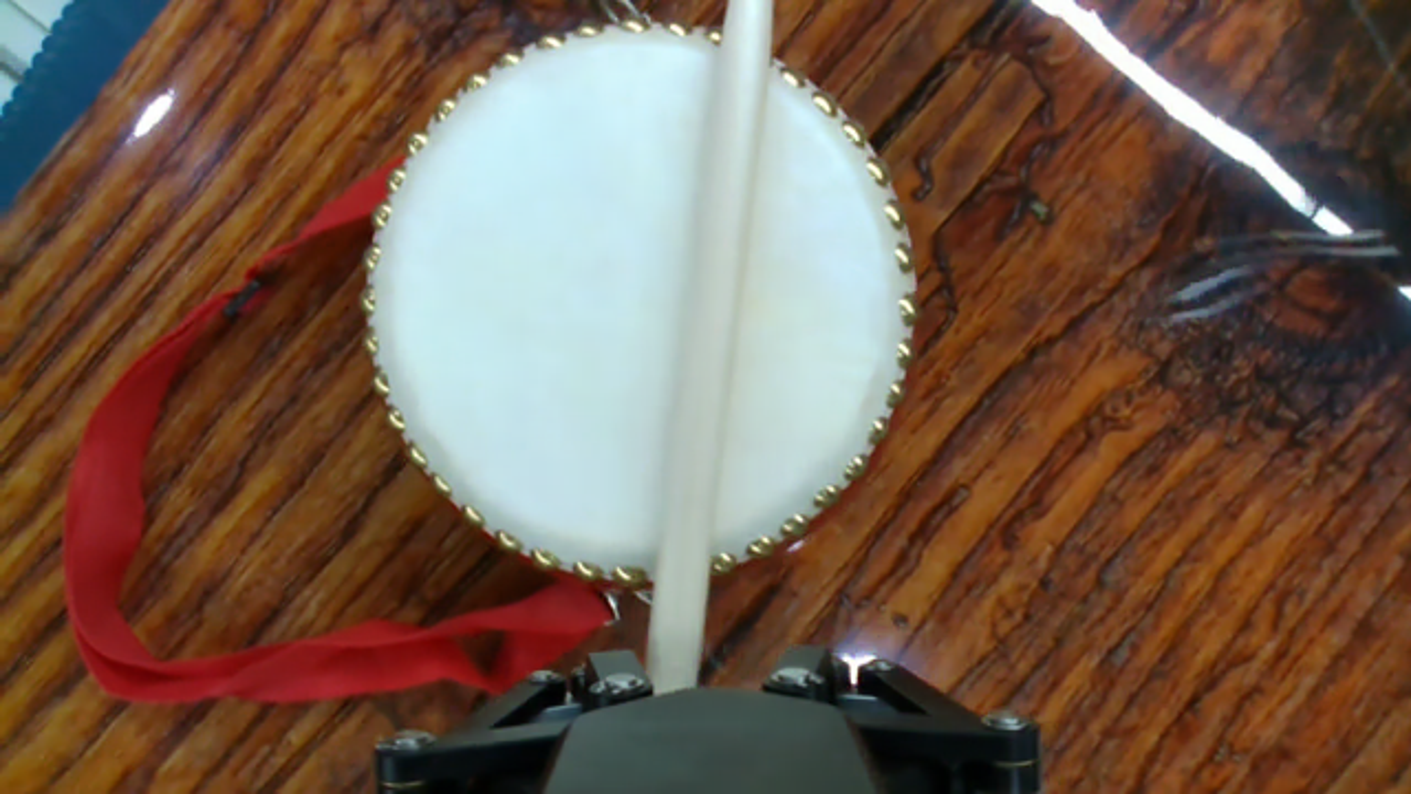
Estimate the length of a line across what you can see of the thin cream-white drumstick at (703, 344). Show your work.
True size ≈ 1.5 cm
Edges: (680, 342), (732, 348)
Size in pixels = √((732 - 680)² + (348 - 342)²) = 52 px
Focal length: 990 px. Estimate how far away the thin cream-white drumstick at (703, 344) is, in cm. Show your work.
Depth = focal length × true size / size in pixels = 990 × 1.5 / 52 = 28.6 cm
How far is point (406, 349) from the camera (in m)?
0.29
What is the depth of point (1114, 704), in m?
0.41
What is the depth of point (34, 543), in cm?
40.0
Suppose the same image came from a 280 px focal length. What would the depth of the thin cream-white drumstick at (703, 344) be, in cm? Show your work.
Depth = focal length × true size / size in pixels = 280 × 1.5 / 52 = 8.1 cm
